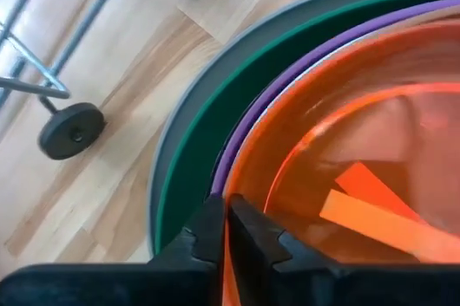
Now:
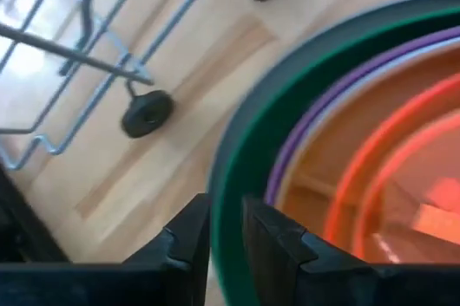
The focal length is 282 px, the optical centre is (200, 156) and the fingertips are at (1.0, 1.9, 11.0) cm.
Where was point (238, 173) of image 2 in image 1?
[175, 184]
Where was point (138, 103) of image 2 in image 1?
[56, 120]
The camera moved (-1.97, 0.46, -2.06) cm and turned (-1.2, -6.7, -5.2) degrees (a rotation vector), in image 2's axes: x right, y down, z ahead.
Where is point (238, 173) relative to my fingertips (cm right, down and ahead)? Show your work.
Same point in image 1: (175, 184)
Lens distortion: small
Corrected for the turn = (175, 184) rotated by (1.2, 6.7, 5.2) degrees = (206, 177)
Shift in x = 206 - 238 = -32 px
Pixels from centre = 206 - 200 = 6 px
Depth = (focal length × move right - pixels from centre × move ahead) / shift = (282 × (-1.97) - 6 × (-2.06)) / (-32) = (-555.54 - (-12.36)) / (-32) = -543.18 / (-32) = 17.0 cm
Right of the camera = (x - centre x) × depth / focal length = (238 - 200) × 17.0 / 282 = 2.3 cm
Down from the camera = (y - centre y) × depth / focal length = (173 - 156) × 17.0 / 282 = 1.0 cm
Offset = (right, down, depth) - fingertips = (2.3, 1.0, 17.0) - (1.0, 1.9, 11.0) = (1.3, -0.9, 6.0) cm
Between the fingers? no
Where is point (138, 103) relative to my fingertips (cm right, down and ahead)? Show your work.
Same point in image 1: (56, 120)
Lens distortion: small
Corrected for the turn = (56, 120) rotated by (1.2, 6.7, 5.2) degrees = (99, 105)
Shift in x = 99 - 138 = -39 px
Pixels from centre = 99 - 200 = -101 px
Depth = (focal length × move right - pixels from centre × move ahead) / shift = (282 × (-1.97) - (-101) × (-2.06)) / (-39) = (-555.54 - 208.06) / (-39) = -763.6 / (-39) = 19.6 cm
Right of the camera = (x - centre x) × depth / focal length = (138 - 200) × 19.6 / 282 = -4.3 cm
Down from the camera = (y - centre y) × depth / focal length = (103 - 156) × 19.6 / 282 = -3.7 cm
Offset = (right, down, depth) - fingertips = (-4.3, -3.7, 19.6) - (1.0, 1.9, 11.0) = (-5.3, -5.6, 8.6) cm
Between the fingers? no
